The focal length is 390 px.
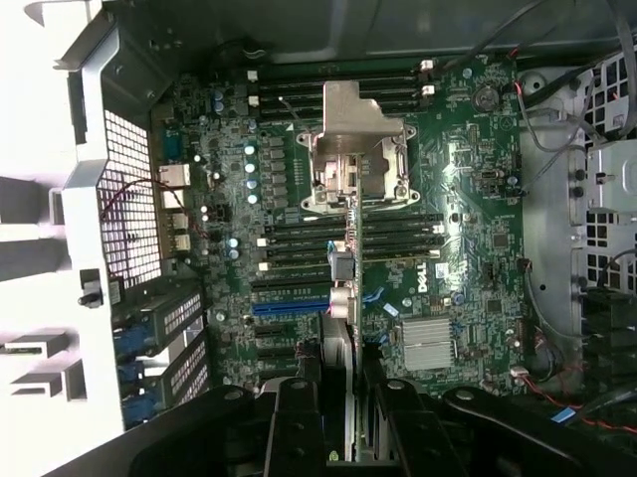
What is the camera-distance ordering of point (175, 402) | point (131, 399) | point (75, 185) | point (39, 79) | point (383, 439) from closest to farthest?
point (383, 439), point (75, 185), point (131, 399), point (175, 402), point (39, 79)

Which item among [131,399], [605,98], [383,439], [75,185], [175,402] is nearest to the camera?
[383,439]

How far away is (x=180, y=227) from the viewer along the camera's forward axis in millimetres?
323

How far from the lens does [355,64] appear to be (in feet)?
1.080

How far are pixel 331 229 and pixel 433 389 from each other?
6.77 inches

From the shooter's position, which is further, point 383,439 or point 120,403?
point 120,403

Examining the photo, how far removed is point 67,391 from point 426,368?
0.304 meters

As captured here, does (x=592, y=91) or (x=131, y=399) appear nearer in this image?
(x=131, y=399)

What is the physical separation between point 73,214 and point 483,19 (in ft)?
0.955

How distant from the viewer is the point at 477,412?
9.4 cm

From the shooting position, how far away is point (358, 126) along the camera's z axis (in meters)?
0.122

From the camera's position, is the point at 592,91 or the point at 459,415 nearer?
the point at 459,415

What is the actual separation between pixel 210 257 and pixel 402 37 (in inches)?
9.32

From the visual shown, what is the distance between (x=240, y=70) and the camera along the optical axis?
0.329m

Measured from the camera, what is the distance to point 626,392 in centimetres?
24.8

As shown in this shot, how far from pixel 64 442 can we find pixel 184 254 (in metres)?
0.223

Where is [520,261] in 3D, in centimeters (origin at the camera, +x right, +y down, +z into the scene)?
(17.8, 1.6, 34.2)

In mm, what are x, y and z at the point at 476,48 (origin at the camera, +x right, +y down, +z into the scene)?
(114, -140, 278)

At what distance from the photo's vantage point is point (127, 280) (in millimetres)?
246

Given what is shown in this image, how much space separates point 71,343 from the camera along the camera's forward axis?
0.358 meters

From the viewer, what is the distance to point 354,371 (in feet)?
0.443

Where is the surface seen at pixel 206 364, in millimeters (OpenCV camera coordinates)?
(-95, 104, 335)

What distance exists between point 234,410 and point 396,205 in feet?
0.887
